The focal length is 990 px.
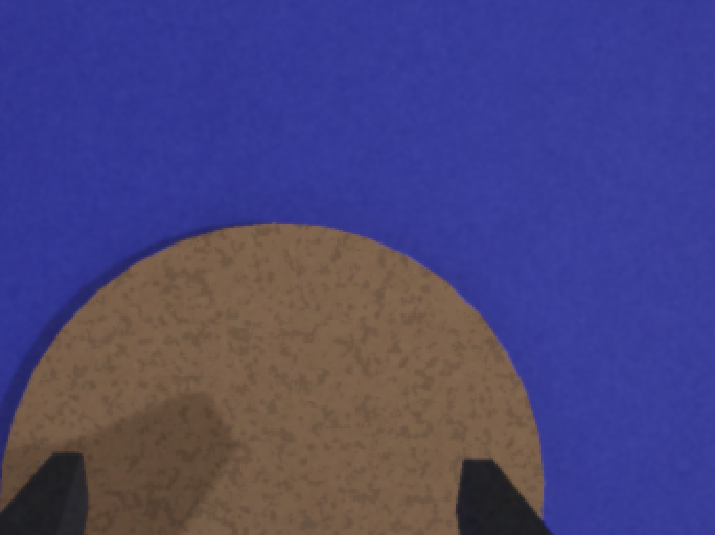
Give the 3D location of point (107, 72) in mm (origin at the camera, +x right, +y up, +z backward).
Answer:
(-48, 37, -186)

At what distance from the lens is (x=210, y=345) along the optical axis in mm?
187

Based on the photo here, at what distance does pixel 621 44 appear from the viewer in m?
0.204

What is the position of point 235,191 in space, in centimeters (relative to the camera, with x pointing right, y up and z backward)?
(-2.4, 1.5, -19.1)

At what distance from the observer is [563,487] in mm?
205

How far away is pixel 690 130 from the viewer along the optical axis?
0.207 m

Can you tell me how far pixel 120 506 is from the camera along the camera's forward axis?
0.185 m

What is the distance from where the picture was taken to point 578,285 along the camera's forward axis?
0.204m

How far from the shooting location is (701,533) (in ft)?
0.690

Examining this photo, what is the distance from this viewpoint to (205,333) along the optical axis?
0.187m
